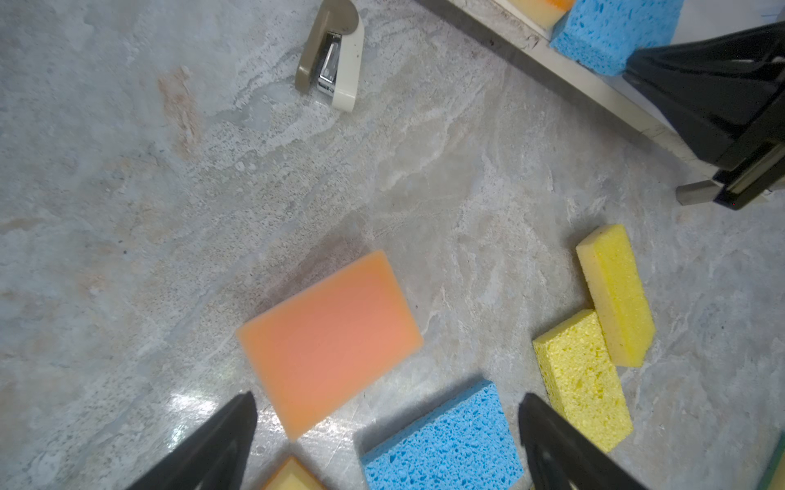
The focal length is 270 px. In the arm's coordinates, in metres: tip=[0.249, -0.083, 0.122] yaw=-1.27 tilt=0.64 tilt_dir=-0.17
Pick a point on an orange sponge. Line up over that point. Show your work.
Orange sponge: at (323, 344)
Spot straight below the gripper: (341, 351)
Gap right in the picture ≈ -0.011 m
Gap up in the picture ≈ 0.005 m
Picture right, in the arm's axes = (cos(yaw), sin(yaw)) = (cos(-1.27), sin(-1.27)) = (0.296, -0.955)
Picture up, in the arm's axes = (-sin(yaw), cos(yaw)) = (0.955, 0.296)
Move = gap right × picture right + gap up × picture up = -0.011 × (0.296, -0.955) + 0.005 × (0.955, 0.296) = (0.002, 0.012) m
New position = tip + move = (0.249, -0.083) + (0.002, 0.012) = (0.251, -0.071) m
Distance to move = √(0.002² + 0.012²) = 0.012 m
Lined up to begin with (within 0.02 m)? 0.012 < 0.02, so yes
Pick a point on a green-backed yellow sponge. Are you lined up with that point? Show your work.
Green-backed yellow sponge: at (582, 380)
Spot straight below the gripper: (341, 351)
Gap right in the picture ≈ 0.227 m
Gap up in the picture ≈ -0.047 m
Picture right, in the arm's axes = (cos(yaw), sin(yaw)) = (cos(-1.27), sin(-1.27)) = (0.296, -0.955)
Picture up, in the arm's axes = (-sin(yaw), cos(yaw)) = (0.955, 0.296)
Move = gap right × picture right + gap up × picture up = 0.227 × (0.296, -0.955) + (-0.047) × (0.955, 0.296) = (0.022, -0.231) m
New position = tip + move = (0.249, -0.083) + (0.022, -0.231) = (0.271, -0.314) m
Distance to move = √(0.022² + (-0.231)²) = 0.232 m
Lined up (within 0.02 m)? 0.232 ≥ 0.02, so no
